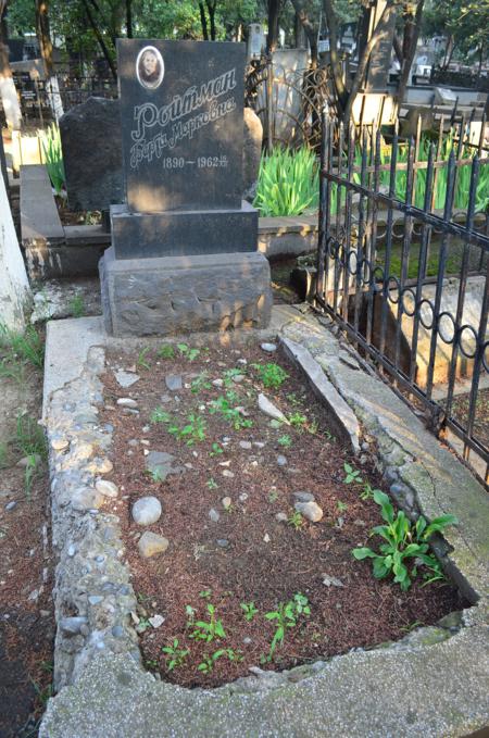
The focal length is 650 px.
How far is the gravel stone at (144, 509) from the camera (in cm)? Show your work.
Edge pixels: (131, 511), (162, 511)
Physical span ≈ 12.4 cm
Span in the image = 162 − 131 = 31 px
Distance = focal length × physical span ÷ span in the image = 650 × 12.4 ÷ 31 = 260.0 cm
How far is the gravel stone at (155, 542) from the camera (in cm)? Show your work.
Edge pixels: (137, 544), (168, 544)
Physical span ≈ 11.8 cm
Span in the image = 168 − 137 = 31 px
Distance = focal length × physical span ÷ span in the image = 650 × 11.8 ÷ 31 = 247.4 cm
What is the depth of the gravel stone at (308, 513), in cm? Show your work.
Edge pixels: (296, 502), (321, 519)
Physical span ≈ 12.6 cm
Span in the image = √((321 − 296)² + (519 − 502)²) = 30 px
Distance = focal length × physical span ÷ span in the image = 650 × 12.6 ÷ 30 = 273.0 cm
